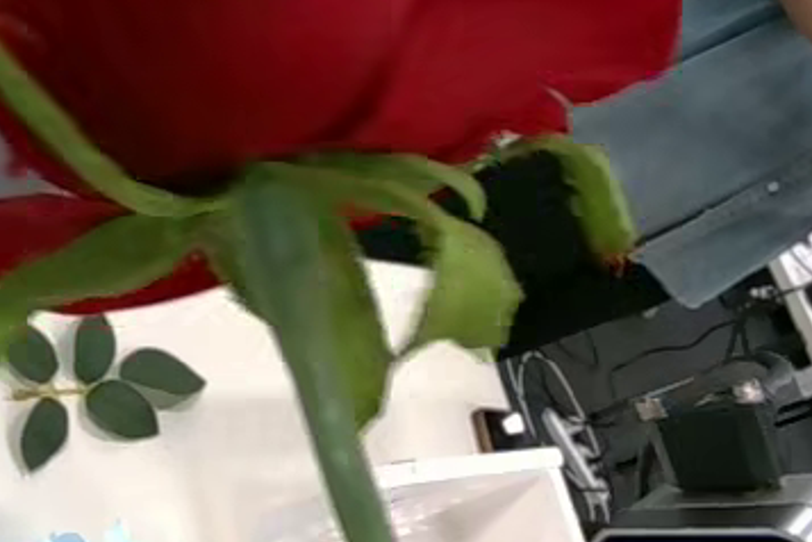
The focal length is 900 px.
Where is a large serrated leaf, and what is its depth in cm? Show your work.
Position in the image: (46, 429)
Edges: (44, 399), (44, 463)
Apparent size = 463 - 399 = 64 px
Real size: about 3.7 cm
Distance from the camera = focal length * real size / apparent size = 900 * 3.7 / 64 = 52.0 cm
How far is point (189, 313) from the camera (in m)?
0.661
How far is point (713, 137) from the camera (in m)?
1.034
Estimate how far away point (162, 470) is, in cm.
58.1
